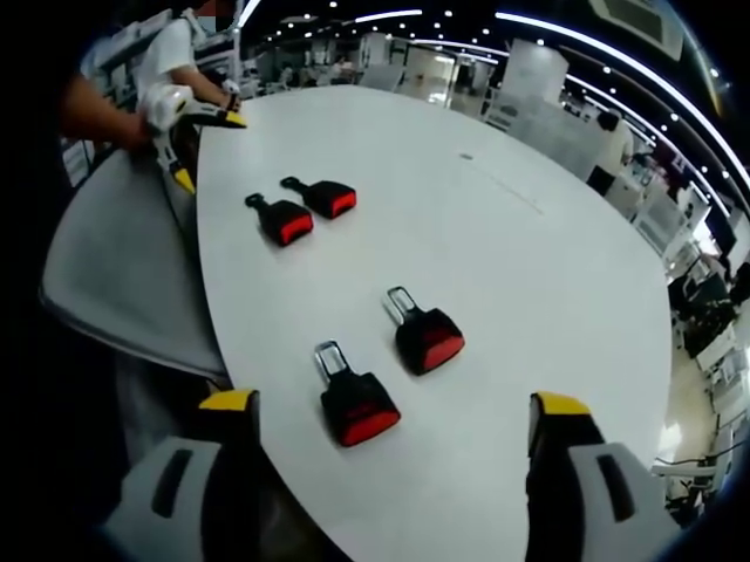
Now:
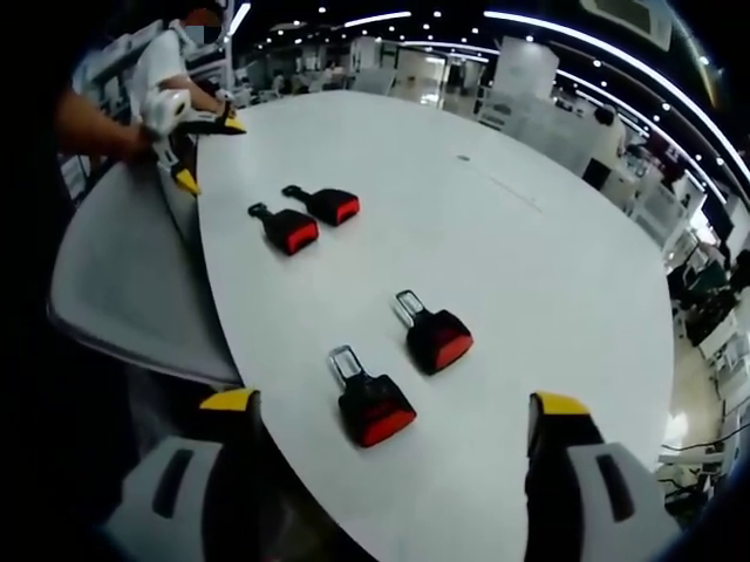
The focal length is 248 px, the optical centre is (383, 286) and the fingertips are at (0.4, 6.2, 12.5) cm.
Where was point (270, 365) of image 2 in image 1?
[259, 357]
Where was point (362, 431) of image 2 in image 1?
[343, 430]
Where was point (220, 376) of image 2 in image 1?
[208, 367]
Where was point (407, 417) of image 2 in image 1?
[391, 418]
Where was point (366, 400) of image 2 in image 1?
[350, 398]
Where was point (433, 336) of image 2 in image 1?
[422, 336]
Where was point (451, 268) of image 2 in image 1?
[446, 266]
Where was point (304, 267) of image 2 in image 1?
[296, 259]
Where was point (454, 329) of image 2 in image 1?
[445, 329]
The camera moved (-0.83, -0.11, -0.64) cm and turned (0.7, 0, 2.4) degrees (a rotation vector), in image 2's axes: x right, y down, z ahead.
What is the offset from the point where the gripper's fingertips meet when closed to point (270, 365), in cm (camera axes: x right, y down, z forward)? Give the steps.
Same point in image 1: (259, 357)
Lens distortion: too large to triangulate
Estimated depth ≈ 20.6 cm
Right of the camera ≈ -10.6 cm
Down from the camera ≈ 7.4 cm
From the fingertips = (right, down, depth) − fingertips = (-10.6, 7.4, 20.6) − (0.4, 6.2, 12.5) = (-11.0, 1.2, 8.1) cm
Is that point where the fingertips would close? no
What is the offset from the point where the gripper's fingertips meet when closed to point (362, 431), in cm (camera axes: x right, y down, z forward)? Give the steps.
Same point in image 1: (343, 430)
Lens distortion: too large to triangulate
Estimated depth ≈ 15.9 cm
Right of the camera ≈ -1.5 cm
Down from the camera ≈ 10.6 cm
From the fingertips = (right, down, depth) − fingertips = (-1.5, 10.6, 15.9) − (0.4, 6.2, 12.5) = (-1.9, 4.4, 3.4) cm
Is that point where the fingertips would close? no
